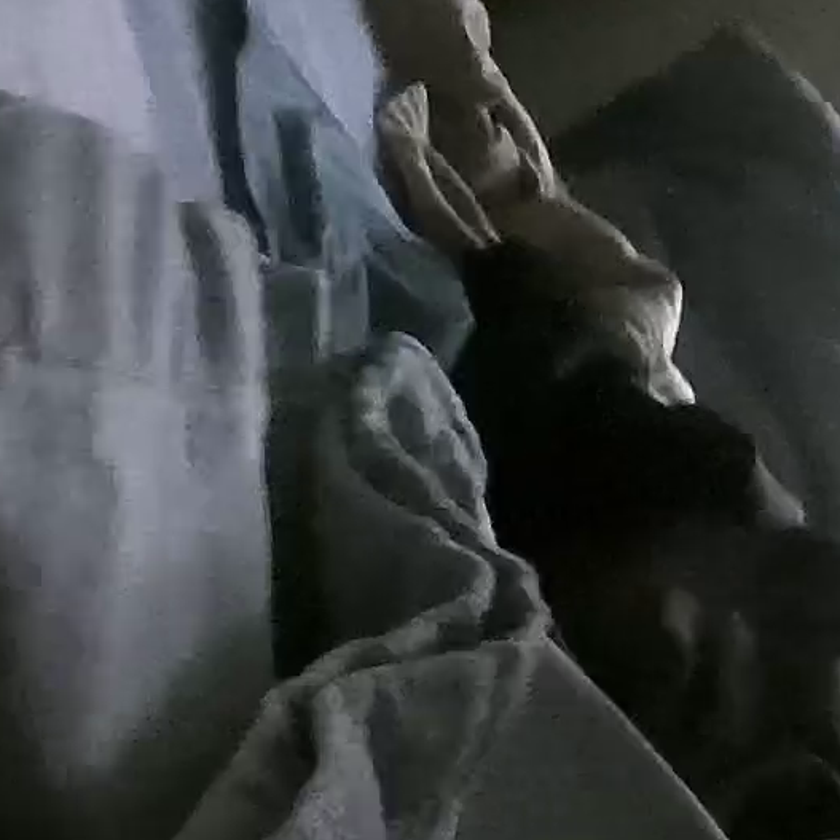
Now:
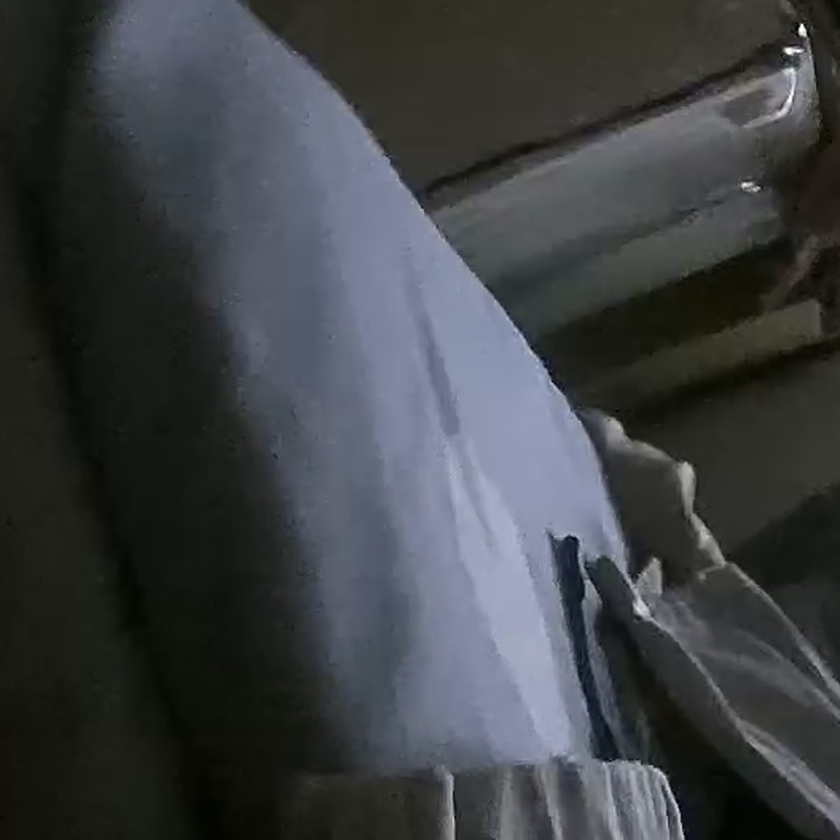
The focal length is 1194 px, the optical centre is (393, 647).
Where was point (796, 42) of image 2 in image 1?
out of view
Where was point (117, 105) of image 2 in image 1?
out of view
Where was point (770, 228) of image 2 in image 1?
out of view
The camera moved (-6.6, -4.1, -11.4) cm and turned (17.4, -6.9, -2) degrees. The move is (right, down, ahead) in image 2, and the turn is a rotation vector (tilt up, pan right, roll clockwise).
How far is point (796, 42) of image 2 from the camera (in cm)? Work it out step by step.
In image 1: out of view, so can't triangulate
Depth by eye ≈ 79.6 cm
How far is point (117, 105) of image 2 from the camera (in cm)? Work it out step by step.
In image 1: out of view, so can't triangulate
Depth by eye ≈ 23.1 cm
